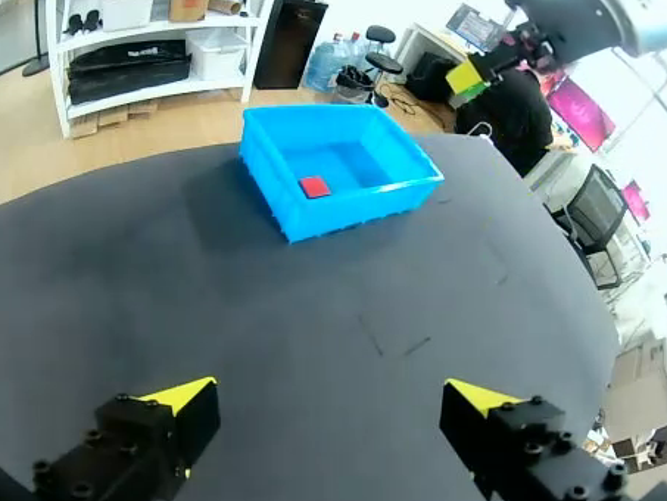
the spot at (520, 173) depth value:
75.0 in
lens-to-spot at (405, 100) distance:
97.3 in
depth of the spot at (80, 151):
43.9 in
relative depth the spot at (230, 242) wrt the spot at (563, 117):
-63.0 in
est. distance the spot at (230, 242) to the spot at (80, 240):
6.8 in
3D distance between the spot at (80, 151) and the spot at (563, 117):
132.5 in
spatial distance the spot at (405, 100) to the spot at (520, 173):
46.5 in
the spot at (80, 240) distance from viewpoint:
9.8 in
